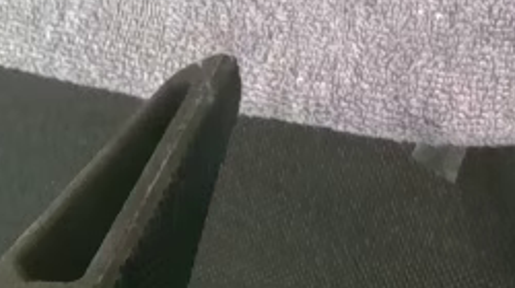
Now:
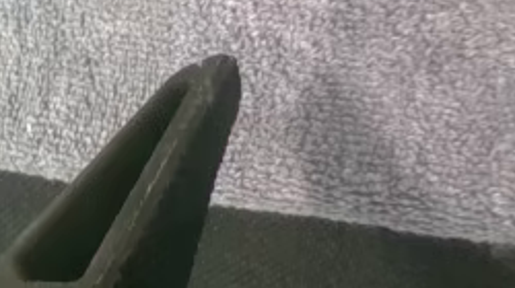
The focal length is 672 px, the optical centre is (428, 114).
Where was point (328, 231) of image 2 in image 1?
[282, 130]
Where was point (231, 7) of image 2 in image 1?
out of view
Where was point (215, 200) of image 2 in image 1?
hidden
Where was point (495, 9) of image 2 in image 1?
out of view
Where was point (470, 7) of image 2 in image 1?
out of view
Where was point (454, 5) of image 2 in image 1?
out of view
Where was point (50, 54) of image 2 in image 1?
out of view
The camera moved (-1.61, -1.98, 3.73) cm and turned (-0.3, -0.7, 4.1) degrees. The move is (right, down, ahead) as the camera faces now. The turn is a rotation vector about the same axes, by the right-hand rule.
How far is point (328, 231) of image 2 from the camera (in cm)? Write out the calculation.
Same point in image 1: (282, 130)
Lens distortion: small
Without the rotation = (282, 130) rotated by (0.3, 0.7, -4.1) degrees = (292, 137)
Parallax in y = 137 − 231 = -94 px
Pixels from centre = 137 − 114 = 23 px
Depth = (focal length × move down − pixels from centre × move ahead) / parallax = (672 × (-1.98) − 23 × 3.73) / (-94) = (-1330.56 − 85.79) / (-94) = -1416.35 / (-94) = 15.1 cm
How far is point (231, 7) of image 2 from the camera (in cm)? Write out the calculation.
Same point in image 1: out of view, so can't triangulate
Estimated depth ≈ 14.3 cm
